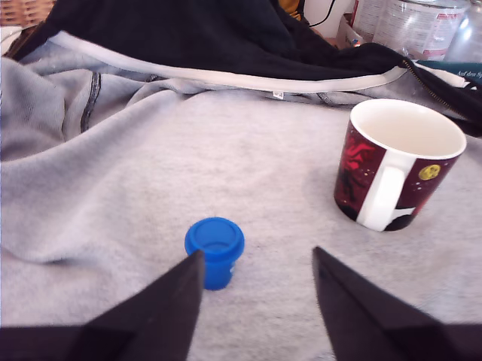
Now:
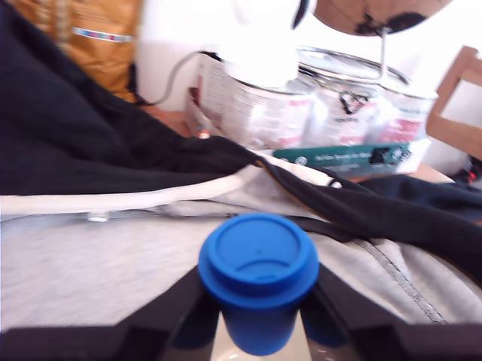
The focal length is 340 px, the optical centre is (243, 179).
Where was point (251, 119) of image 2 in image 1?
[401, 31]
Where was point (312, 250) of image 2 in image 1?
moved
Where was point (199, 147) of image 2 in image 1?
[353, 53]
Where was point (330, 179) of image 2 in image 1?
[467, 83]
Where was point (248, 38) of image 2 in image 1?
out of view
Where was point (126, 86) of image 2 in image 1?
[297, 8]
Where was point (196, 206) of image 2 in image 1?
[346, 96]
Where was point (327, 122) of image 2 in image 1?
[474, 39]
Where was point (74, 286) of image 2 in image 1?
[266, 130]
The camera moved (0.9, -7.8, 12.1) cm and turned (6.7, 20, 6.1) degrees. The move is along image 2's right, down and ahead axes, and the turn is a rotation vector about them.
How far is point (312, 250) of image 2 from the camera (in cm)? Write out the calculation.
Match in image 1: it moved, so can't triangulate
Estimated depth: about 9.3 cm
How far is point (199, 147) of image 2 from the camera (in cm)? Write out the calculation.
Match in image 1: (353, 53)
Lens distortion: small
With the camera's turn undone = (353, 53) rotated by (-6.7, -20, -6.1) degrees = (218, 97)
Parallax in y = 97 - 147 = -50 px
Pixels from centre = 97 - 179 = -82 px
Depth = (focal length * move down - pixels from centre * move ahead) / parallax = (340 * (-7.8) - (-82) * 12.1) / (-50) = (-2652 - (-992.2)) / (-50) = -1659.8 / (-50) = 33.2 cm
